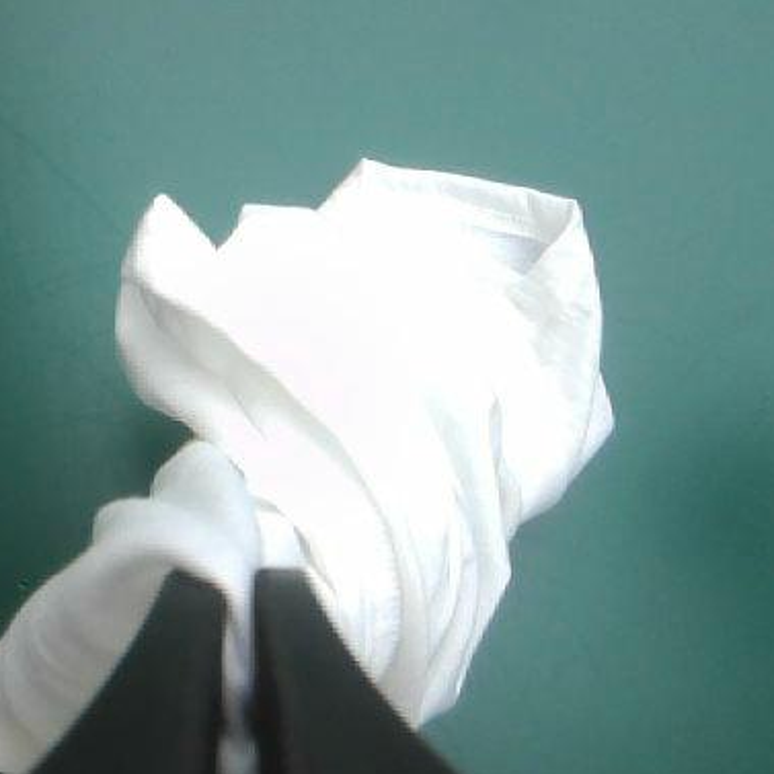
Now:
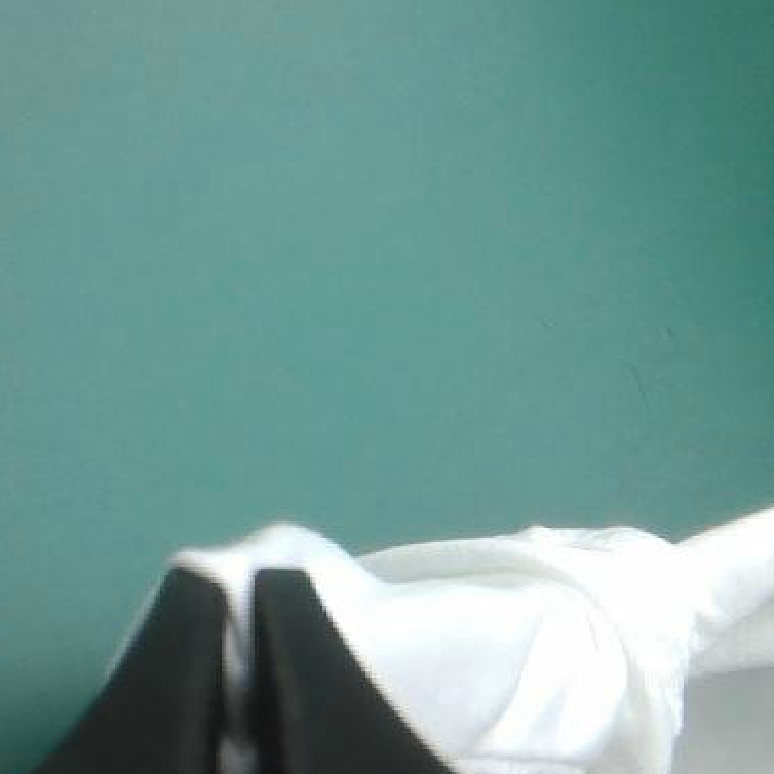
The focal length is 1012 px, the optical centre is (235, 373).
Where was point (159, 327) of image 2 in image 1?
[502, 124]
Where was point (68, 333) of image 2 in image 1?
[407, 133]
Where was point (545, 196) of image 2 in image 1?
out of view
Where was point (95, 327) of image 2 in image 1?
[434, 126]
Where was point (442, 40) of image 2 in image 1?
out of view
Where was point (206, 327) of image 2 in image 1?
[553, 123]
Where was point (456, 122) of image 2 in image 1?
out of view
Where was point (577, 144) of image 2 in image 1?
out of view
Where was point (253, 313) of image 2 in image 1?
[607, 106]
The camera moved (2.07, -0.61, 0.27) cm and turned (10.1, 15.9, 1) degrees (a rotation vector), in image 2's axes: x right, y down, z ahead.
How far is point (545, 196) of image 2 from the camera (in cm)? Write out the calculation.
Same point in image 1: out of view, so can't triangulate
Estimated depth ≈ 54.6 cm
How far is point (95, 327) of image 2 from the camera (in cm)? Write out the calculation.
Same point in image 1: (434, 126)
Lens distortion: small
Without the rotation = (434, 126) rotated by (-10.1, -15.9, -1) degrees = (146, 311)
Parallax in x = 146 − 95 = 51 px
Pixels from centre = 146 − 235 = -89 px
Depth = (focal length × move right − pixels from centre × move ahead) / parallax = (1012 × 2.07 − (-89) × 0.27) / 51 = (2094.84 − (-24.03)) / 51 = 2118.87 / 51 = 41.5 cm
